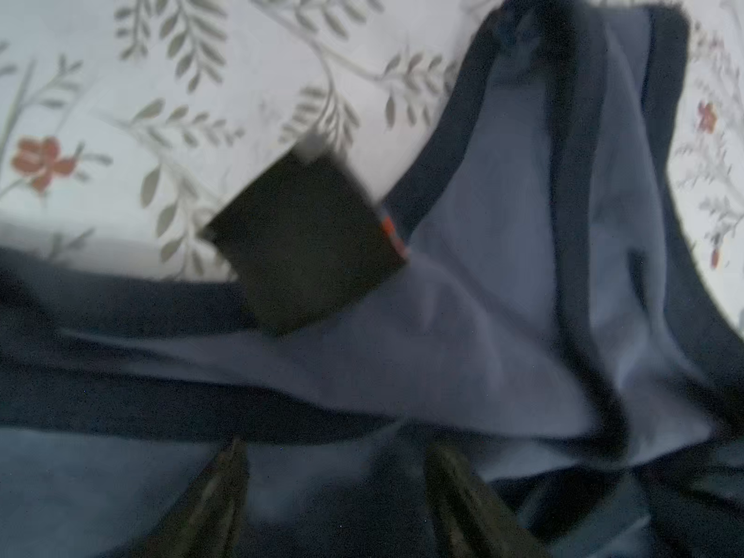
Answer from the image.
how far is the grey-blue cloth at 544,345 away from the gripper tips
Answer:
About 78 millimetres.
